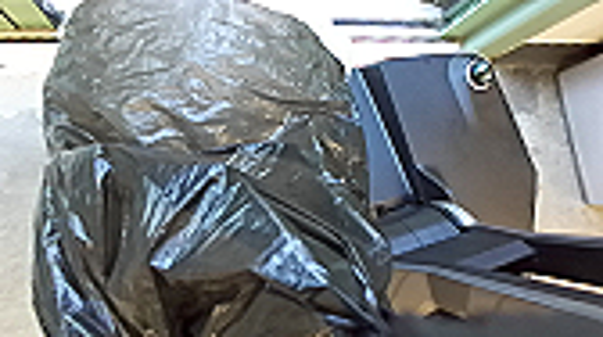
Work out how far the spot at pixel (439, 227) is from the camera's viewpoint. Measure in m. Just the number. 0.399
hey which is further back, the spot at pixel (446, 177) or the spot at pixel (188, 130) spot at pixel (446, 177)
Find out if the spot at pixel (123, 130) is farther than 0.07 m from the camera Yes.
